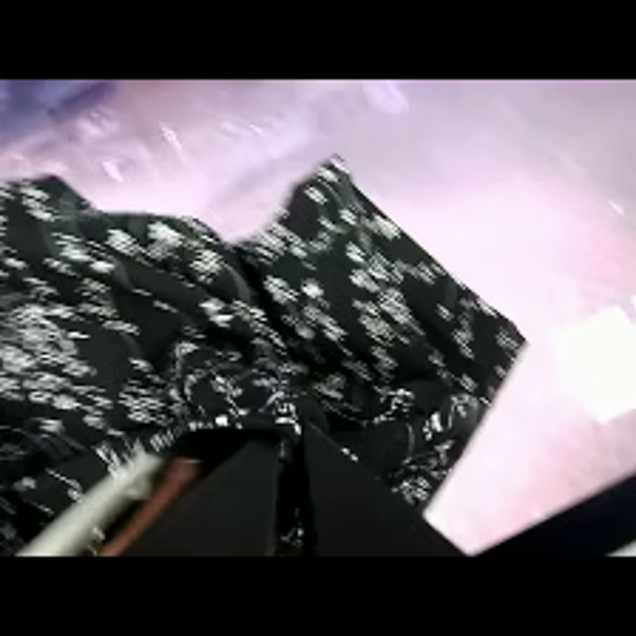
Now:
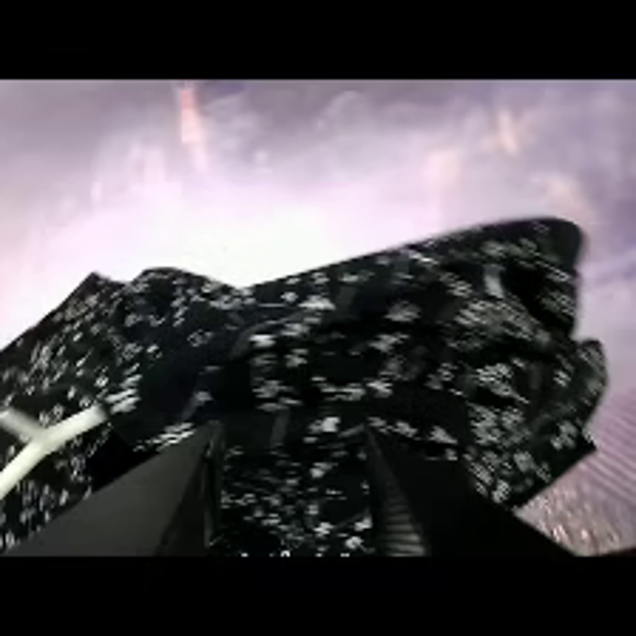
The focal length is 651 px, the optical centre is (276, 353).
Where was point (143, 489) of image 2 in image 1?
on the gripper
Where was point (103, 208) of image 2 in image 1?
out of view
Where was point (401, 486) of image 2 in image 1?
on the gripper
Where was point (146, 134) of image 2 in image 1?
out of view
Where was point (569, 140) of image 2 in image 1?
out of view
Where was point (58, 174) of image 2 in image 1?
out of view
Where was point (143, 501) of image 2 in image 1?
on the gripper
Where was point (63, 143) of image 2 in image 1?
out of view
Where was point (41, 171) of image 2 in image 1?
out of view
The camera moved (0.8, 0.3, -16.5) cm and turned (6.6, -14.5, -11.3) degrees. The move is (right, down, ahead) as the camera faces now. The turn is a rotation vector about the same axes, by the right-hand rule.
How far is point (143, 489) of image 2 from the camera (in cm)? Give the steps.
In image 1: it moves with the camera, so can't triangulate
Depth ~ 15.2 cm
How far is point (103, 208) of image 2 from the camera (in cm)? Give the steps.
In image 1: out of view, so can't triangulate
Depth ~ 63.8 cm
